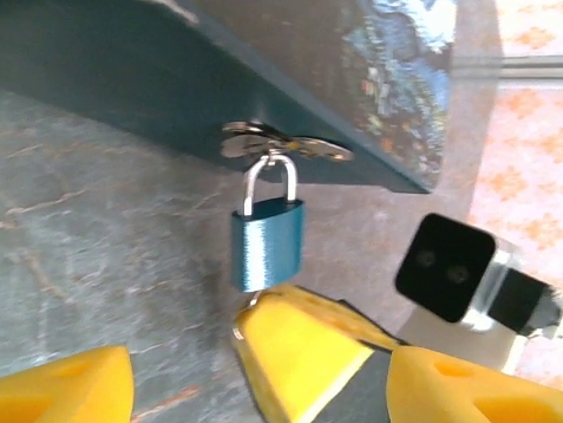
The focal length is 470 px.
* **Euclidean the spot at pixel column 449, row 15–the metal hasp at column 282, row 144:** 100 mm.
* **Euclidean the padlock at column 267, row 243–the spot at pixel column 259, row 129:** 35 mm.
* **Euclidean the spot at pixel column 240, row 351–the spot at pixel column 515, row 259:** 121 mm.
